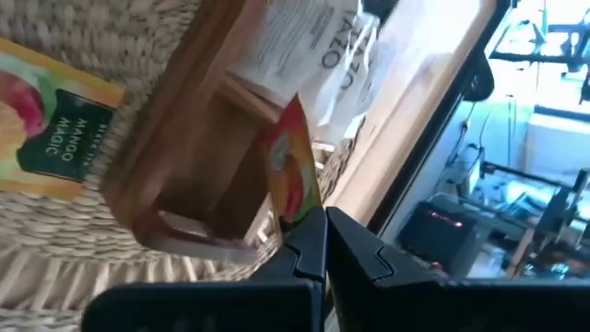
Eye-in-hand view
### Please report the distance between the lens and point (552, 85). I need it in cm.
Seen from the camera, point (552, 85) lies at a depth of 281.6 centimetres.

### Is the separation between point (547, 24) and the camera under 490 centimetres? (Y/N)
Y.

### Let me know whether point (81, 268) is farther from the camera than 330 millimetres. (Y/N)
N.

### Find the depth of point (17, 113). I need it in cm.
From the lens, point (17, 113) is about 12.7 centimetres away.

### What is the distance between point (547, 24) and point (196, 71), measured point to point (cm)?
The distance from point (547, 24) to point (196, 71) is 370.9 centimetres.

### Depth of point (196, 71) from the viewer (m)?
Point (196, 71) sits 0.155 metres from the camera.

